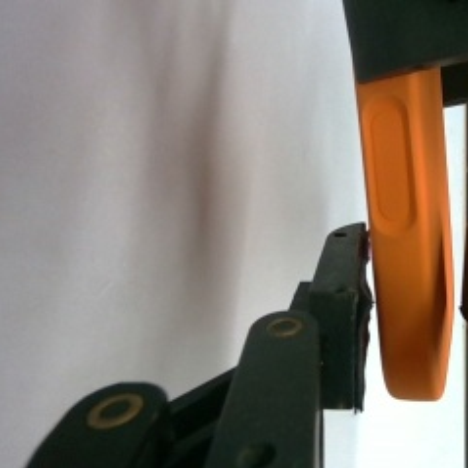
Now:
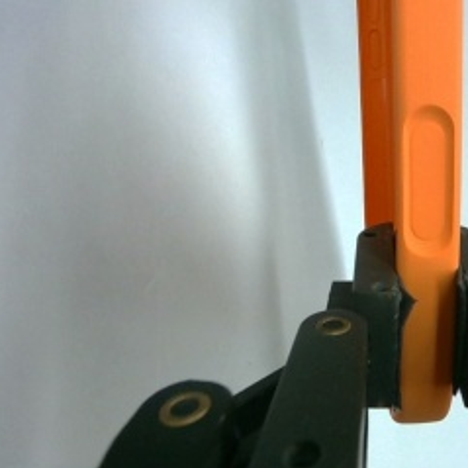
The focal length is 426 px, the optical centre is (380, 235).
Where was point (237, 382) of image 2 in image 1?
hidden
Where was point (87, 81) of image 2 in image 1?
[83, 17]
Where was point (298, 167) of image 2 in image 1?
[278, 177]
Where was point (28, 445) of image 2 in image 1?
out of view
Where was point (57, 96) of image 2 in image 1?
[42, 27]
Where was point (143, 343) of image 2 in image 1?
[82, 365]
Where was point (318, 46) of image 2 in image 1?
[321, 48]
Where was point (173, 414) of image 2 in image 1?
on the gripper
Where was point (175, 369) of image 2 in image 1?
hidden
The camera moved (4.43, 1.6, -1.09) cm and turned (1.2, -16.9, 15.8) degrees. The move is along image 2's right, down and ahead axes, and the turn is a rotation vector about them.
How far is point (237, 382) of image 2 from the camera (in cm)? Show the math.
Same point in image 1: hidden, so can't triangulate
Depth ≈ 14.9 cm
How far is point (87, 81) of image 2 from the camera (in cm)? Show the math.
Same point in image 1: (83, 17)
Lens distortion: small
Corrected for the turn = (83, 17) rotated by (-1.2, 16.9, -15.8) degrees = (205, 119)
Disparity in x = 205 - 87 = 118 px
Pixels from centre = 205 - 380 = -175 px
Depth = (focal length * move right - pixels from centre * move ahead) / disparity = (426 * 4.43 - (-175) * (-1.09)) / 118 = (1887.18 - 190.75) / 118 = 1696.43 / 118 = 14.4 cm
